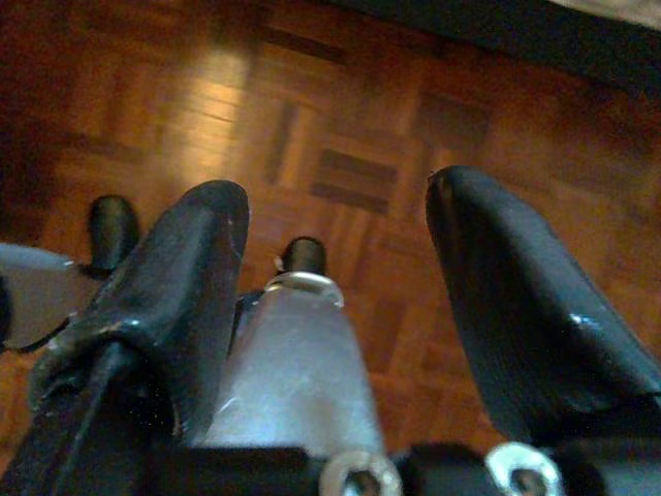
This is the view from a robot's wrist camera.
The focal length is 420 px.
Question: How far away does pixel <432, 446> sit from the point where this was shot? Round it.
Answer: 2 inches.

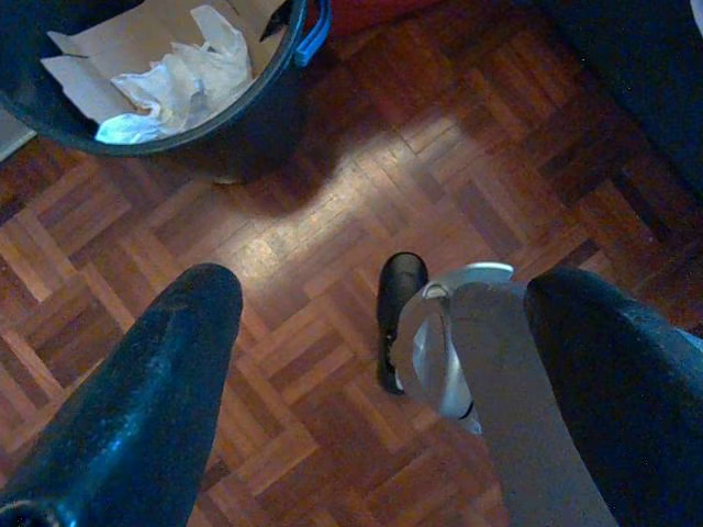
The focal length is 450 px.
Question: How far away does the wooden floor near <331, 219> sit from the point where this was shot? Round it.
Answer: 25 inches.

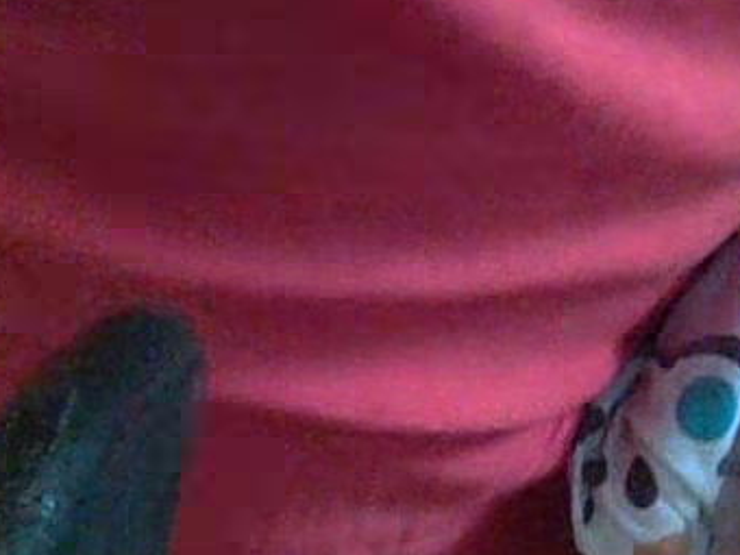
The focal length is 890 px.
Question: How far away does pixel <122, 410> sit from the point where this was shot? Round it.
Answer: 3 inches.

